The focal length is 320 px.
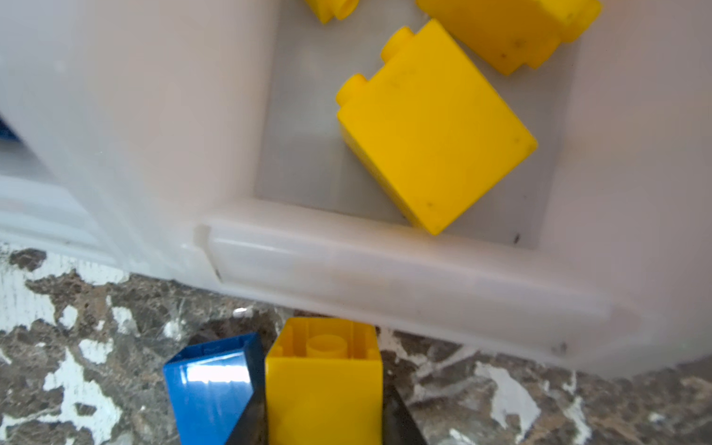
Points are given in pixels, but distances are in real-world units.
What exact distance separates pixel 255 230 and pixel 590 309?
0.074 m

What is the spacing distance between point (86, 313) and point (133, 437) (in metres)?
0.053

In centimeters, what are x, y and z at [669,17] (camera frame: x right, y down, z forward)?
(7.0, -4.3, 7.9)

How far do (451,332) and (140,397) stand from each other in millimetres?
127

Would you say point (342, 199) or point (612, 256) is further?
point (342, 199)

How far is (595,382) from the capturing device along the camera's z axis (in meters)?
0.119

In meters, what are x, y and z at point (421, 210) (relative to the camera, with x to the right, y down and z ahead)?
(0.016, -0.003, 0.082)

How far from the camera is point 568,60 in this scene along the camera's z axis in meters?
0.111

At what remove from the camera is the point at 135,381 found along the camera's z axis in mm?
122

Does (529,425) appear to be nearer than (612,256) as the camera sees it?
No

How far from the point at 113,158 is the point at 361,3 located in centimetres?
9.6

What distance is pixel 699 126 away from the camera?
69 mm

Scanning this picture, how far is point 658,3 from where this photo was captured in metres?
0.083

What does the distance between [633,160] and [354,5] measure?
8.7 cm

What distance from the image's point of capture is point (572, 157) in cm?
10.5

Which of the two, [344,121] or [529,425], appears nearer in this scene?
[344,121]

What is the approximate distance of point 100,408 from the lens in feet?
0.404

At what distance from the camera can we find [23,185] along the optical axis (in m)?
0.072

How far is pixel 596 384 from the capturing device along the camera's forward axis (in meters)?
0.119

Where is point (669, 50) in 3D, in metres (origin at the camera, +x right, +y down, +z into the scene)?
(0.068, -0.036, 0.078)
